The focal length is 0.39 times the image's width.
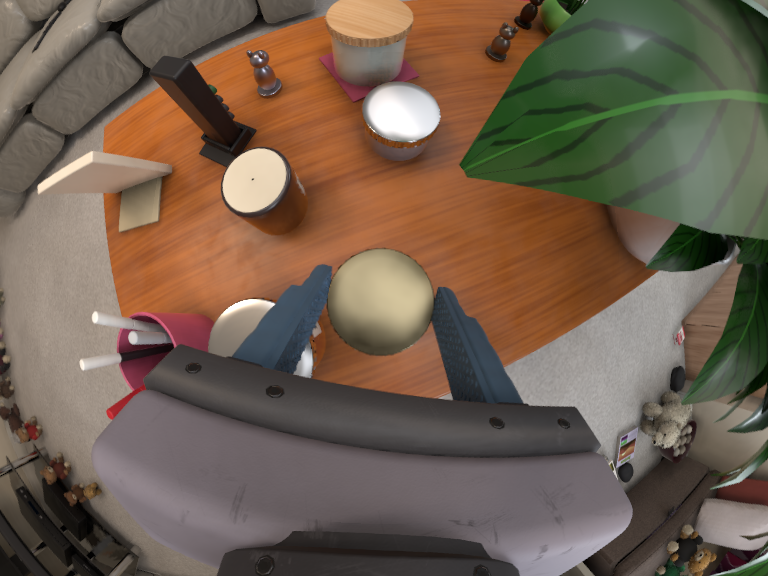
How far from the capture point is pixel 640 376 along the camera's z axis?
0.82 metres

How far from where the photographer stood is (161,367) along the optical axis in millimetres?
63

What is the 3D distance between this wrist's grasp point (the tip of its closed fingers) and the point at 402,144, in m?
0.16

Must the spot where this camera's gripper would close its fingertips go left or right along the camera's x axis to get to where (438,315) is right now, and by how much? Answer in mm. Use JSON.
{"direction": "right", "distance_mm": 36}

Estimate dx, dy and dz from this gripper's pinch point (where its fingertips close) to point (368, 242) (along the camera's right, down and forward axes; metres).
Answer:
(-0.016, -0.052, 0.111)

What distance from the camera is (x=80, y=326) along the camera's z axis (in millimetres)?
700

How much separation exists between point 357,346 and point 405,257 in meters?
0.07

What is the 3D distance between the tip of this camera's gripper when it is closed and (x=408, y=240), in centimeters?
12.9

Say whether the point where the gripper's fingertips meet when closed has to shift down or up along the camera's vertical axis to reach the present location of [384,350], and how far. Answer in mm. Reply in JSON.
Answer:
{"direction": "down", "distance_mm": 40}

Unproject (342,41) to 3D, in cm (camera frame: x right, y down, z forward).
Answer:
(-4.4, -26.0, 24.0)

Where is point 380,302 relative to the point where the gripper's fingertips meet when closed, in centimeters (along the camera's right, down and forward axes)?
(-0.1, 0.7, -0.5)

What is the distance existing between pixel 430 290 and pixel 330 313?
70 mm

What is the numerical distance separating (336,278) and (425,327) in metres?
0.07

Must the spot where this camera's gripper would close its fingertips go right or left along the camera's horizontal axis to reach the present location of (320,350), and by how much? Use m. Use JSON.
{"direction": "left", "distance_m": 0.059}

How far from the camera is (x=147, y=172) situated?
0.26 metres

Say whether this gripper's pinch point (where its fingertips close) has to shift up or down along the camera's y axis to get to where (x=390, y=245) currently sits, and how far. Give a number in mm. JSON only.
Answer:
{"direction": "up", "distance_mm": 48}

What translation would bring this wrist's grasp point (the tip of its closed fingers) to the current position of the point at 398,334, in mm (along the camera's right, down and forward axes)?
(11, 29, -5)

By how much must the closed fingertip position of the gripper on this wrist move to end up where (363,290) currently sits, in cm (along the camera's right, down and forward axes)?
(-1.3, -0.1, -0.6)

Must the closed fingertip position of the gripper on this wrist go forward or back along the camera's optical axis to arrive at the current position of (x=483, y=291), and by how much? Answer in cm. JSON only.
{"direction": "forward", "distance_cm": 11.7}

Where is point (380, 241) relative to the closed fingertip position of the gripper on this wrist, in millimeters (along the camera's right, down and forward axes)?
(-3, -53, 112)
